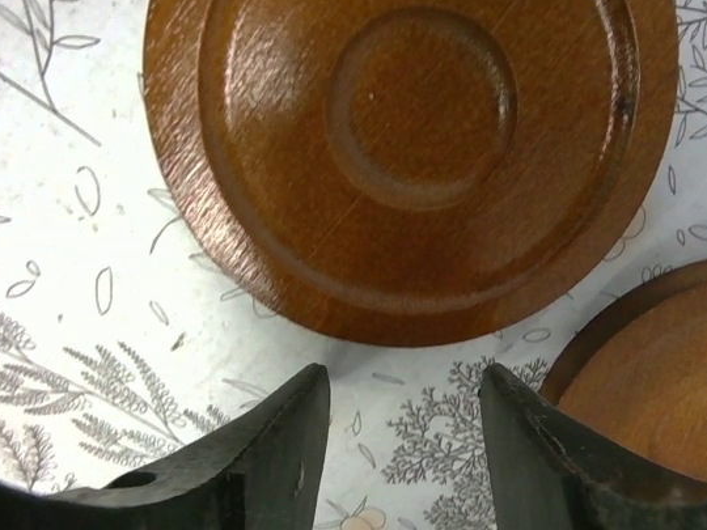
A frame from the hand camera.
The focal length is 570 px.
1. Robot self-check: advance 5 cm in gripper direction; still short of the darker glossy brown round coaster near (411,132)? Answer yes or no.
no
